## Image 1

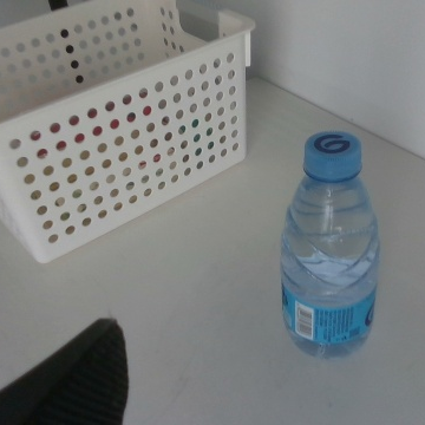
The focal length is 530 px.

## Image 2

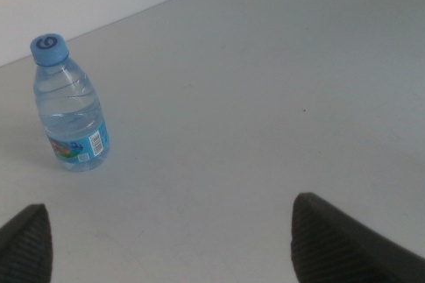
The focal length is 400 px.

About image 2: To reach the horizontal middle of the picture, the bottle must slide right.
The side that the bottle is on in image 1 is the right.
